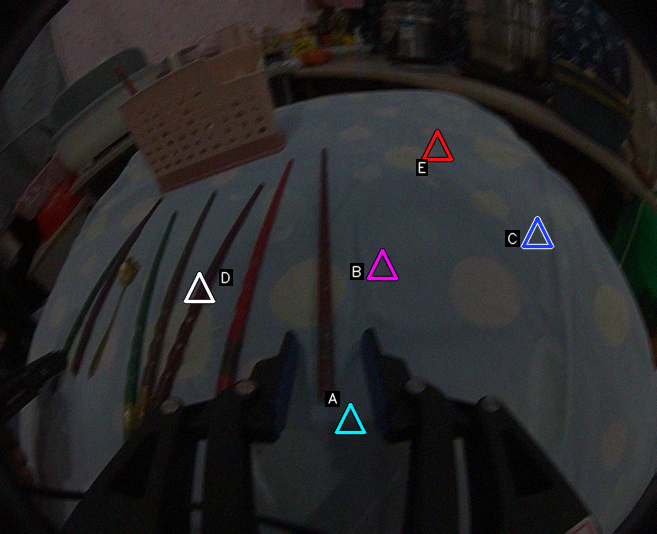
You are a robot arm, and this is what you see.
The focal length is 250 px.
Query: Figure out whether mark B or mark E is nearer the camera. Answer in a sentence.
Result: Comparing mark E and mark B, the smaller distance from the camera belongs to mark B.
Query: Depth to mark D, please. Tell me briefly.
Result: The camera depth at mark D is 16.4 cm.
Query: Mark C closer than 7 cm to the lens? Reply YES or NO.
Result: NO
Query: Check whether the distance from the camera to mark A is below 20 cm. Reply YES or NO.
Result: YES
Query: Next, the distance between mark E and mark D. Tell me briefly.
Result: Straight-line distance, mark E to mark D: 26.4 cm.
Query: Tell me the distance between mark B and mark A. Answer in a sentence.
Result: Going straight from mark B to mark A covers 9.1 cm.
